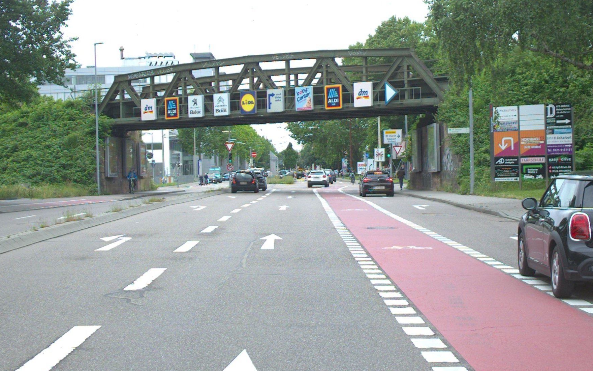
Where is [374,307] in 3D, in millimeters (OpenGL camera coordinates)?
(847, -1305, -12506)

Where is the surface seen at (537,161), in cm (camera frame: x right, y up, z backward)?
(1083, 108, -5193)

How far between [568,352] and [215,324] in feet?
11.2

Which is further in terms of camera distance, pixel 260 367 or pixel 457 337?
pixel 457 337

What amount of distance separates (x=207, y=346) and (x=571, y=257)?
472cm

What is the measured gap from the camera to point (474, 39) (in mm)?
36385

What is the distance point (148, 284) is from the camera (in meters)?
14.7

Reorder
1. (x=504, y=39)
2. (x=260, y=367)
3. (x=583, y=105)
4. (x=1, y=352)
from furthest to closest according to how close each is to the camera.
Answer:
(x=583, y=105) → (x=504, y=39) → (x=1, y=352) → (x=260, y=367)

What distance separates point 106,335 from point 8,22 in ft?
147

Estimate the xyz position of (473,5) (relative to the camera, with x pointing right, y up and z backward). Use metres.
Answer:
(5.62, 5.66, -36.64)

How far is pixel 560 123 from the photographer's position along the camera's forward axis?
51.2 metres

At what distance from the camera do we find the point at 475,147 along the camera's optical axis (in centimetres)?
5946

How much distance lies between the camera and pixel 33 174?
252 ft

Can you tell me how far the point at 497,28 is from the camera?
36611 mm

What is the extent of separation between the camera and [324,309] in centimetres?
1226

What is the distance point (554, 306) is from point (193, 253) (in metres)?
8.66

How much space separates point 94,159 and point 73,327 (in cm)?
6753

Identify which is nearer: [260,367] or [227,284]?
[260,367]

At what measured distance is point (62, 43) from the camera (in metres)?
58.2

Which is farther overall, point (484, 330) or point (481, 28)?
point (481, 28)

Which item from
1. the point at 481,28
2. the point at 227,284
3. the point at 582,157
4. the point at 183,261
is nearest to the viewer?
the point at 227,284

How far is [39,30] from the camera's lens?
180 feet

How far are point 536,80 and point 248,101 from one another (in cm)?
2243
